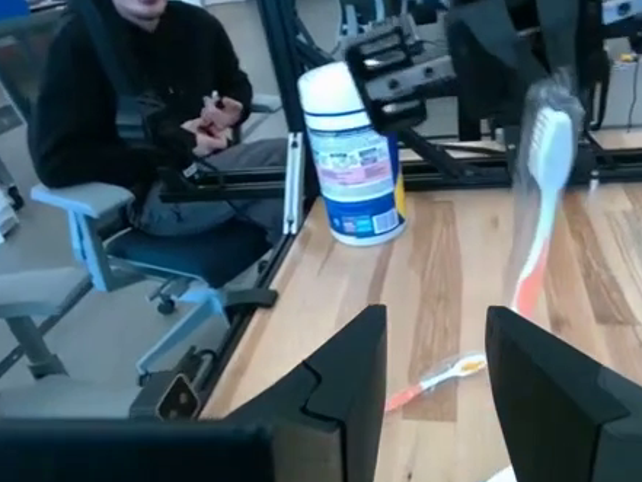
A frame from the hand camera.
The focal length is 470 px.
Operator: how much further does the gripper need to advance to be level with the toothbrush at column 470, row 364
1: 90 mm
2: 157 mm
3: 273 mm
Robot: 3: 273 mm
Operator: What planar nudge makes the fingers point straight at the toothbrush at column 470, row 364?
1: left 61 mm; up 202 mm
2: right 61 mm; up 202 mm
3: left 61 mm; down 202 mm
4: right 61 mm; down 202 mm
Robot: 4: right 61 mm; down 202 mm
